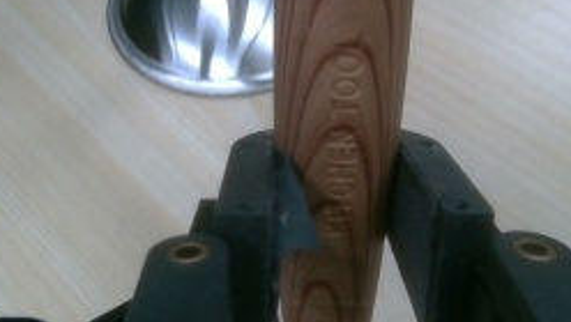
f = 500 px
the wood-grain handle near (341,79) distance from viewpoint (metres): 0.08
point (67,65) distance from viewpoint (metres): 0.27
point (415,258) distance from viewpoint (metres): 0.08
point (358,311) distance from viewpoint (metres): 0.11
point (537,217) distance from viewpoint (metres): 0.21
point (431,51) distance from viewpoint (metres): 0.26
